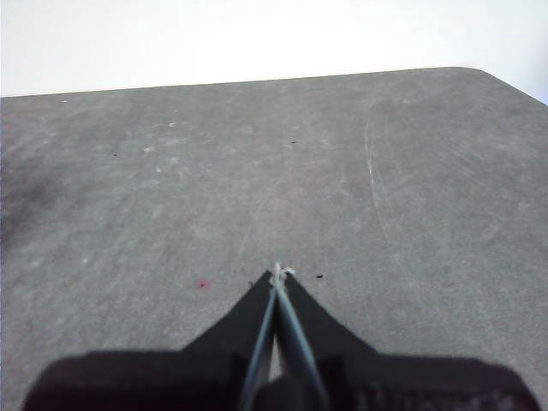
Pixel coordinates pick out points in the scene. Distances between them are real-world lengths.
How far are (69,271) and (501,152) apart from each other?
455 millimetres

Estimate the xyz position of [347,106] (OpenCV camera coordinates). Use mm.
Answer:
(102, -150, 591)

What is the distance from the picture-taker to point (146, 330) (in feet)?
0.85

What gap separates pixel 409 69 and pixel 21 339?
722mm

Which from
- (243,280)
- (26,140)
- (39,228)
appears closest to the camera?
(243,280)

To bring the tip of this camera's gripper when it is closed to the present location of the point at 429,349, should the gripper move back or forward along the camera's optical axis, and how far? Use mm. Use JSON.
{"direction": "forward", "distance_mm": 104}

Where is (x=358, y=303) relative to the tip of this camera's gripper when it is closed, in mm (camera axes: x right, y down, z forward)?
(54, 43, 136)

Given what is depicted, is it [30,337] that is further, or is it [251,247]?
[251,247]

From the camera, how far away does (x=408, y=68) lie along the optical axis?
73.1 cm

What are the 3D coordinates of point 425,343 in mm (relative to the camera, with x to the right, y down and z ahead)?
(90, 87, 241)

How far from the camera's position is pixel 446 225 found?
1.105 feet

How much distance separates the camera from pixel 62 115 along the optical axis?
2.009ft

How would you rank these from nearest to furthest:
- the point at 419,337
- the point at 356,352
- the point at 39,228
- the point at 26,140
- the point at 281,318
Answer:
the point at 356,352 < the point at 281,318 < the point at 419,337 < the point at 39,228 < the point at 26,140

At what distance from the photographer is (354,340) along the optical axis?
0.09 metres

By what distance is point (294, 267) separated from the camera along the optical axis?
30.2cm

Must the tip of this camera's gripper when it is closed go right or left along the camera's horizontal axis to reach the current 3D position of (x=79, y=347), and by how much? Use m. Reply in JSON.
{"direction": "left", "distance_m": 0.130}

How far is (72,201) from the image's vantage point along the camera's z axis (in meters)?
0.40

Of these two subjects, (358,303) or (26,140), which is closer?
(358,303)

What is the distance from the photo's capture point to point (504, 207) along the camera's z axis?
0.35 m

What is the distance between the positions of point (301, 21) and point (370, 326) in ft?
1.89

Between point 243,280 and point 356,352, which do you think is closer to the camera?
point 356,352

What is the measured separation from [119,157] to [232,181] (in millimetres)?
162

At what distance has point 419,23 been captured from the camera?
2.241 ft

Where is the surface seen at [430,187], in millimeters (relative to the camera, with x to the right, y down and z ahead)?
(150, -17, 388)

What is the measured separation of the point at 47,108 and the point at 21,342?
50.7 centimetres

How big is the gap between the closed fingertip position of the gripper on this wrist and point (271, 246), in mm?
191

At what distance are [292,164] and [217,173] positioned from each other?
8.6cm
